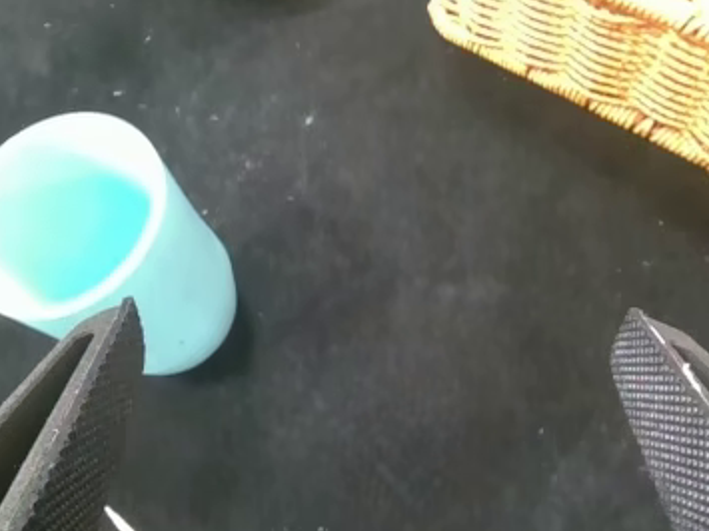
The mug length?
109 mm

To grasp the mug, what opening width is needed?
72 mm

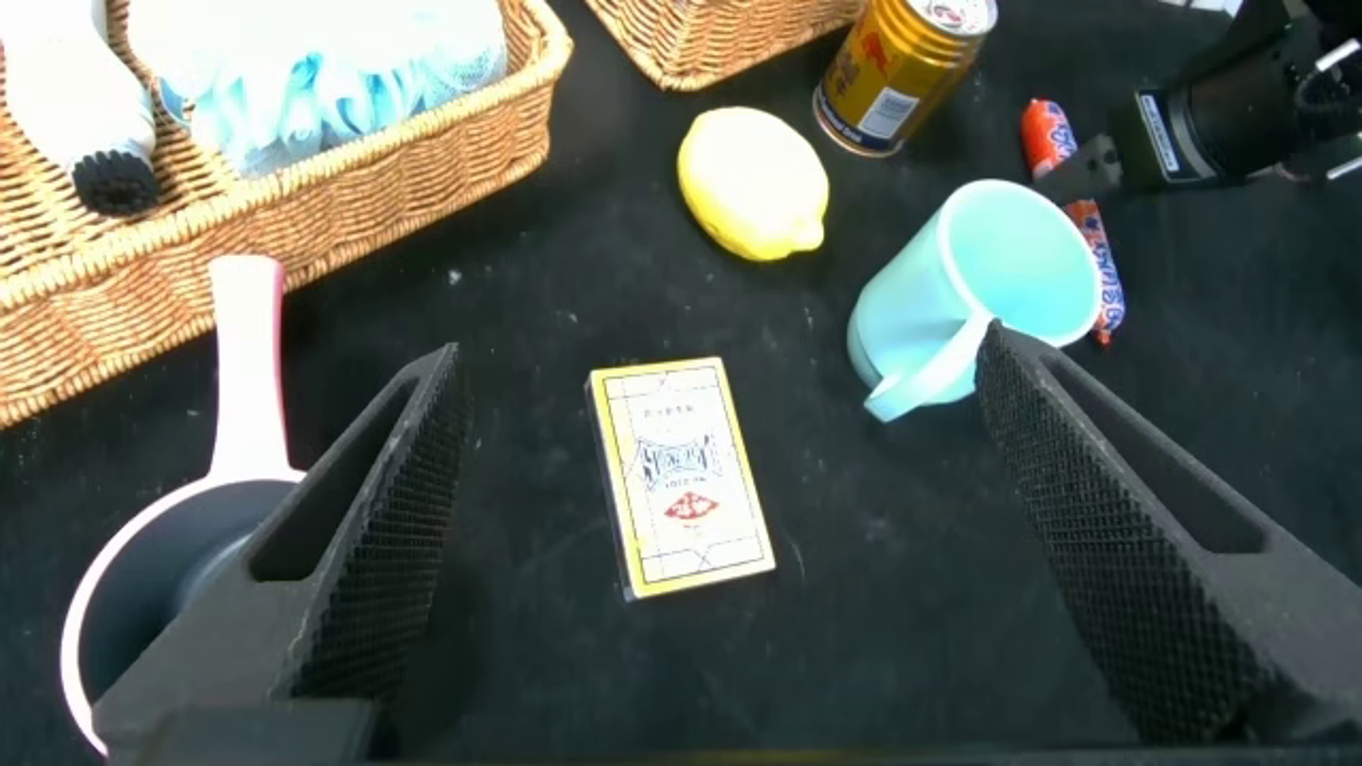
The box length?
98 mm

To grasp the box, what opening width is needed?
63 mm

